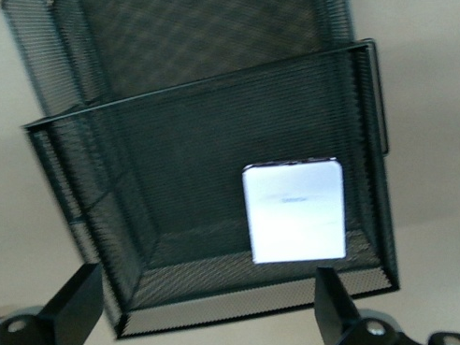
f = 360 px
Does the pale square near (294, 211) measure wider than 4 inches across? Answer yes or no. no
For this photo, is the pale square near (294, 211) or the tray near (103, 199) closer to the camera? the pale square
